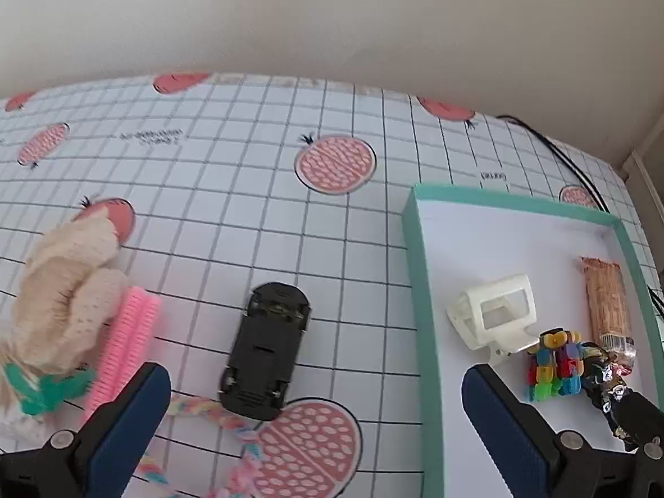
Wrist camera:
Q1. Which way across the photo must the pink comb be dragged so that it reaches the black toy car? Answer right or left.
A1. right

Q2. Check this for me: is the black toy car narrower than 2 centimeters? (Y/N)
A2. N

